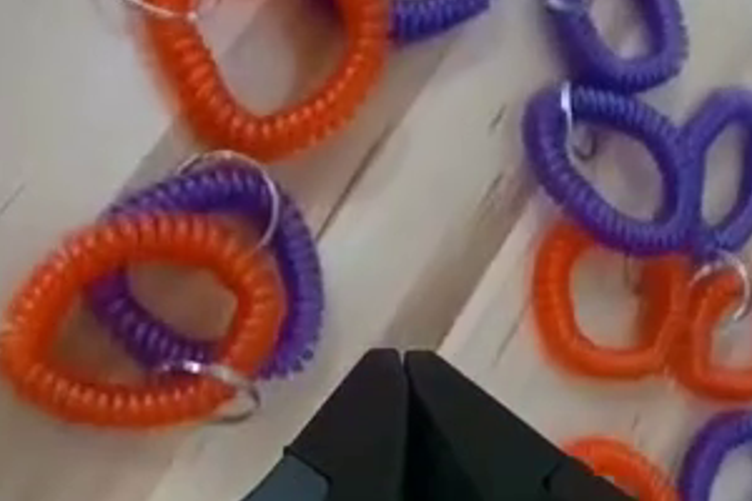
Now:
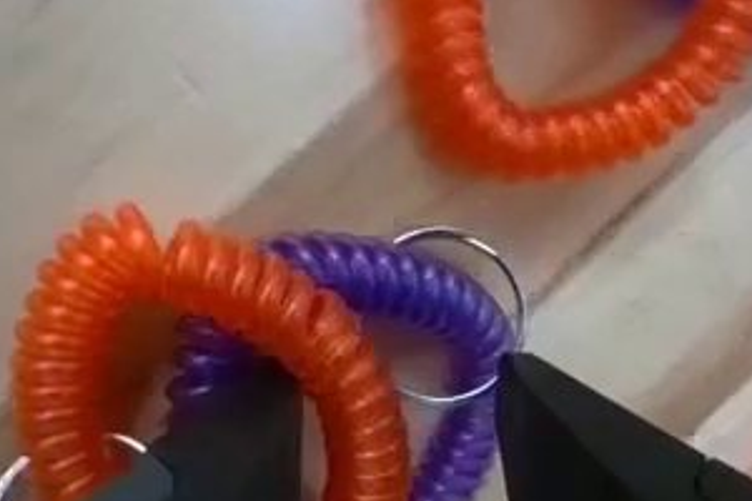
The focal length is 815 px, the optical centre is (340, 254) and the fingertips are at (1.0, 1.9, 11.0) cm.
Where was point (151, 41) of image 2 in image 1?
[31, 128]
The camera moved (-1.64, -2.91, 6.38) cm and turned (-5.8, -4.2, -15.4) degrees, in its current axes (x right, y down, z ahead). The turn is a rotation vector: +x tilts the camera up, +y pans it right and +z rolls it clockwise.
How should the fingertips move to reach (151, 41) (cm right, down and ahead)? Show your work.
In image 1: (31, 128)
Lens distortion: small
With the camera's turn undone = (31, 128) rotated by (5.8, 4.2, 15.4) degrees = (145, -24)
Disparity in y = -24 - 41 = -65 px
Pixels from centre = -24 - 254 = -278 px
Depth = (focal length * move down - pixels from centre * move ahead) / disparity = (815 * (-2.91) - (-278) * 6.38) / (-65) = (-2371.65 - (-1773.64)) / (-65) = -598.01 / (-65) = 9.2 cm
Right of the camera = (x - centre x) * depth / focal length = (151 - 340) * 9.2 / 815 = -2.1 cm
Down from the camera = (y - centre y) * depth / focal length = (41 - 254) * 9.2 / 815 = -2.4 cm
From the fingertips = (right, down, depth) - fingertips = (-2.1, -2.4, 9.2) - (1.0, 1.9, 11.0) = (-3.1, -4.3, -1.8) cm
Is that point where the fingertips would close? no
